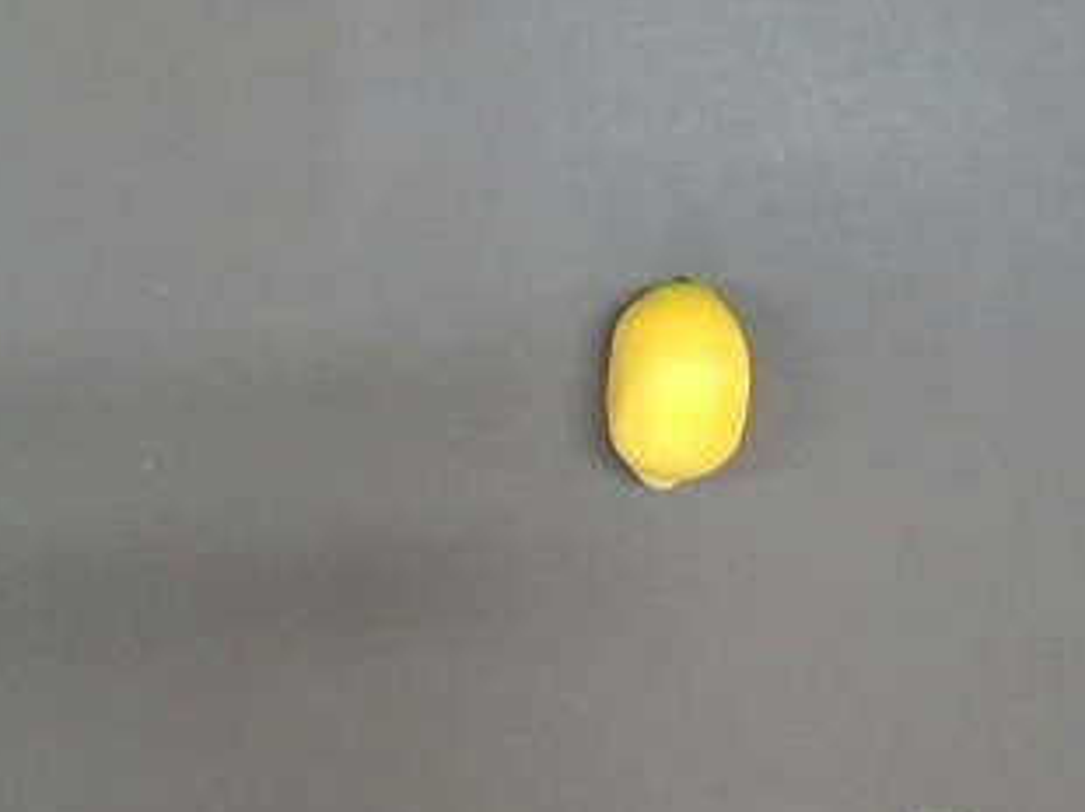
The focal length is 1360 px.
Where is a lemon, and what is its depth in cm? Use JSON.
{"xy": [677, 393], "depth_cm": 55.9}
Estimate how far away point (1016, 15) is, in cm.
60.2
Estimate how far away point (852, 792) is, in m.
0.649
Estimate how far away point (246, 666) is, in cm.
63.5
